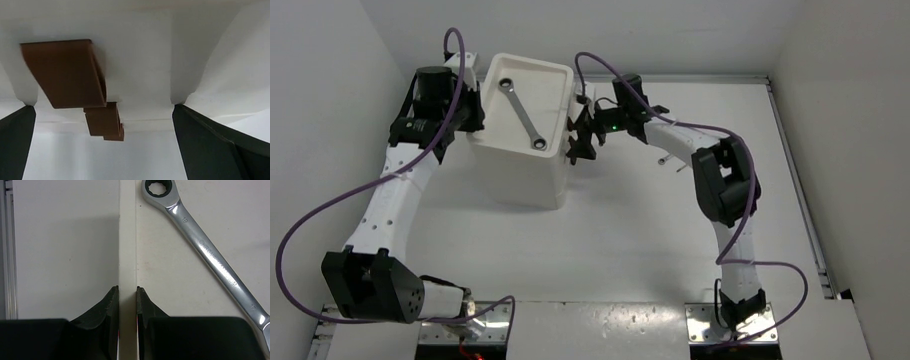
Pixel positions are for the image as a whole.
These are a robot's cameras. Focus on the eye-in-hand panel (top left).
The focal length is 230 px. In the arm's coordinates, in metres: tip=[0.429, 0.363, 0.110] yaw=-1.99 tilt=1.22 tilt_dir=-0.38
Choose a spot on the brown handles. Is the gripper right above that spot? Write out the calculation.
Brown handles: pixel (65, 74)
Where the gripper would land: (103, 112)
Error right in the picture ≈ -0.006 m
Error up in the picture ≈ -0.002 m
Picture right, in the arm's axes = (cos(yaw), sin(yaw)) = (cos(-1.99), sin(-1.99)) = (-0.407, -0.913)
Picture up, in the arm's axes = (-sin(yaw), cos(yaw)) = (0.913, -0.407)
Move = error right · picture right + error up · picture up = -0.006 · (-0.407, -0.913) + (-0.002) · (0.913, -0.407) = (0.001, 0.006) m
New position = tip + move = (0.429, 0.363) + (0.001, 0.006) = (0.430, 0.369) m
Length of the move = √(0.001² + 0.006²) = 0.006 m
Lined up (within 0.02 m)? 0.006 < 0.02, so yes
